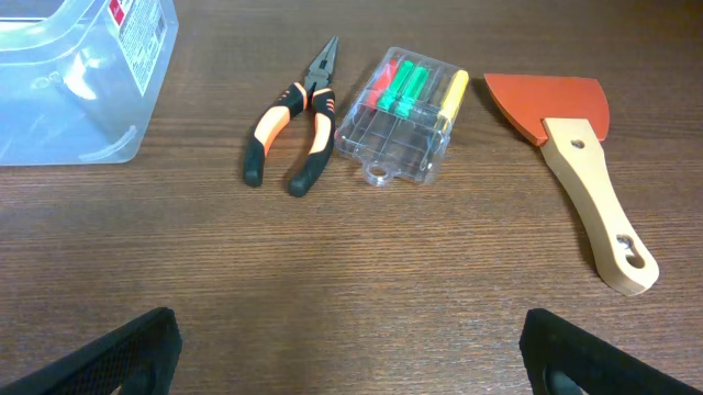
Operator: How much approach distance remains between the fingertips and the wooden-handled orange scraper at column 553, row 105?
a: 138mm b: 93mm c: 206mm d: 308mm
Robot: c
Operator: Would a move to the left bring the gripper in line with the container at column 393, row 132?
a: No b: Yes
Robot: a
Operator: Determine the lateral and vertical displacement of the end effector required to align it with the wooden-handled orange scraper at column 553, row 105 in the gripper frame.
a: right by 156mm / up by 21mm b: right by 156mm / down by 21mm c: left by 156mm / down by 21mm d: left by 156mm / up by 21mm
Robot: a
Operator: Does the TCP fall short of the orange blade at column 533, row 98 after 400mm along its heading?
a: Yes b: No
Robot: b
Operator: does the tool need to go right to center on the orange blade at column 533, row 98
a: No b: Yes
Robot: b
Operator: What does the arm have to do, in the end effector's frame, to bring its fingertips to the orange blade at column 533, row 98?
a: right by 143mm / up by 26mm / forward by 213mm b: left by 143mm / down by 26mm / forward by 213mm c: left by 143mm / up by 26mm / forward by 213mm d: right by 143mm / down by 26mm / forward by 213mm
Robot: a
